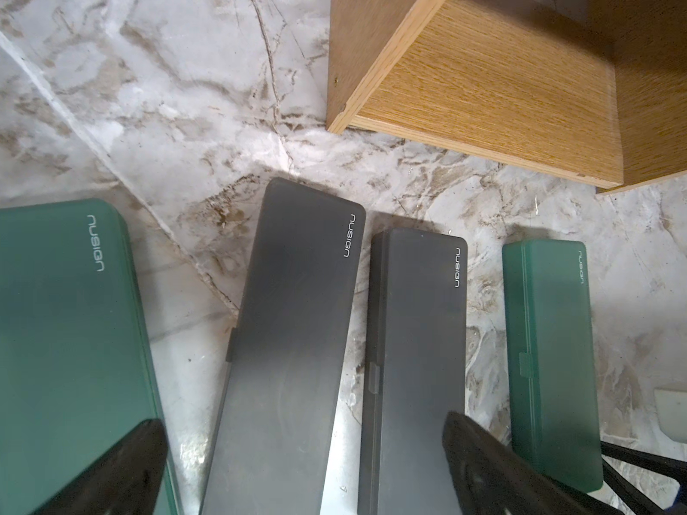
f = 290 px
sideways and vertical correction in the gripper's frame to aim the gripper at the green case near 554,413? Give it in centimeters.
right 19.9, down 11.3

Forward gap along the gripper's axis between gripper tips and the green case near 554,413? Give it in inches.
3.7

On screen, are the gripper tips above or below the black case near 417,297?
below

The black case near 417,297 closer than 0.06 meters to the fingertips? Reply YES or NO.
NO

